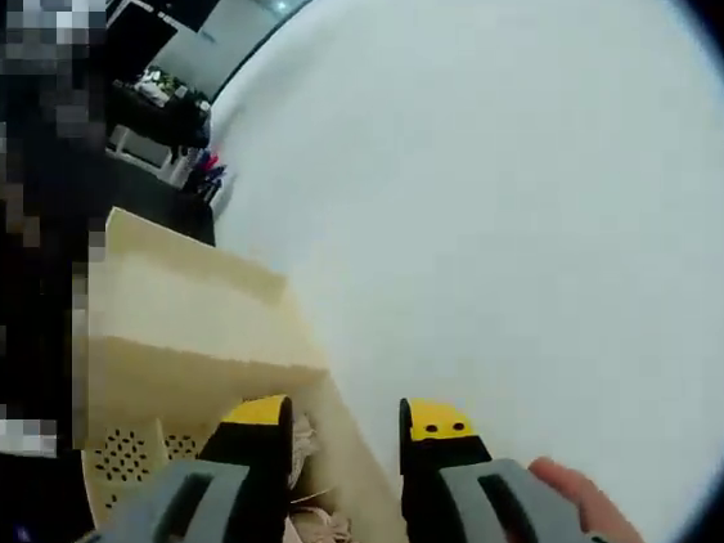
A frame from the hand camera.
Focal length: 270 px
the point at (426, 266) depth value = 21.8 centimetres
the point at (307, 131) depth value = 42.0 centimetres
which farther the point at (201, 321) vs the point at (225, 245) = The point at (225, 245)
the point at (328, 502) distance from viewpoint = 18.8 centimetres
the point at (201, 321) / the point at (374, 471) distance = 18.6 centimetres
